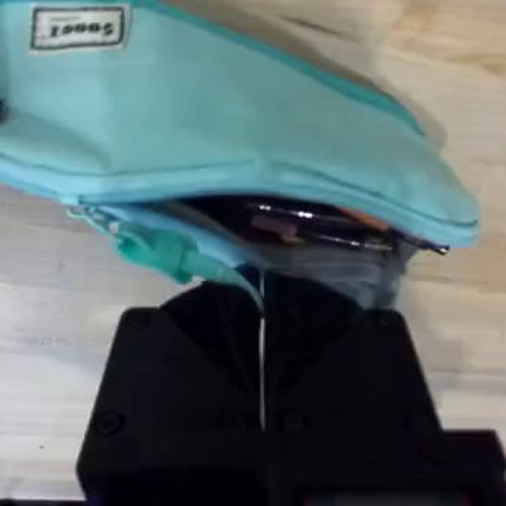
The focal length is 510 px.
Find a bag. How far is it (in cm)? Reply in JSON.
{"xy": [166, 113], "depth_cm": 16.9}
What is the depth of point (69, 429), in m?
0.402
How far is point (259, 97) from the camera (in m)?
0.195
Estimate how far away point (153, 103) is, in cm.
17.0
